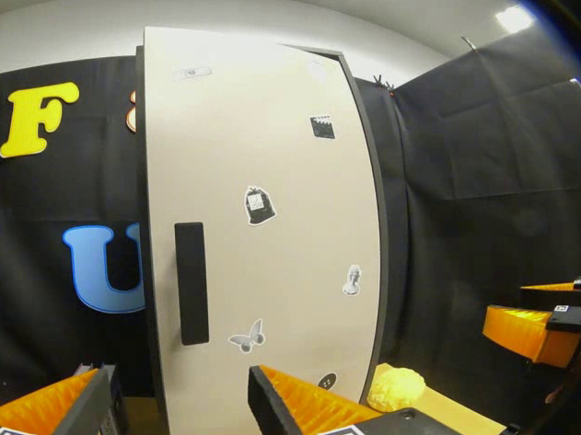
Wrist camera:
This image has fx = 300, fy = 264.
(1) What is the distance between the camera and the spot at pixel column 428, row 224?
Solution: 100.0 centimeters
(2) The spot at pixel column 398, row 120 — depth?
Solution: 110.0 centimeters
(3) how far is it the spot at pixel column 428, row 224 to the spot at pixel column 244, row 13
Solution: 126.0 centimeters
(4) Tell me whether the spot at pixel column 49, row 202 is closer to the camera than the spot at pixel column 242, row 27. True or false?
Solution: true
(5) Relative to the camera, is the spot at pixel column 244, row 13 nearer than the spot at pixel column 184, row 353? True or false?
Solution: false
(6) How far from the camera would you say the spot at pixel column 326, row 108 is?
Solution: 45.9 centimeters
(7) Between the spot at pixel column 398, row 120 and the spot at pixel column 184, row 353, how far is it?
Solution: 116.2 centimeters
